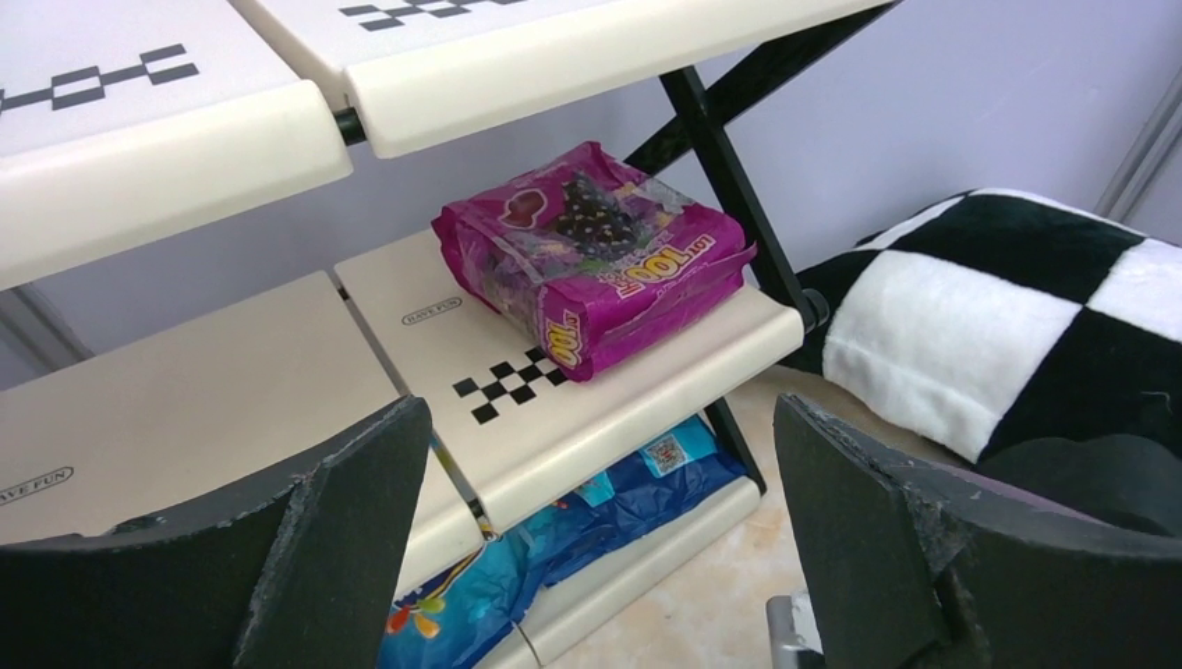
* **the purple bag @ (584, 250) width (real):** 14.8 centimeters
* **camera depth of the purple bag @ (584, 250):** 36.5 centimeters
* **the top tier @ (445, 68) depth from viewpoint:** 16.6 centimeters
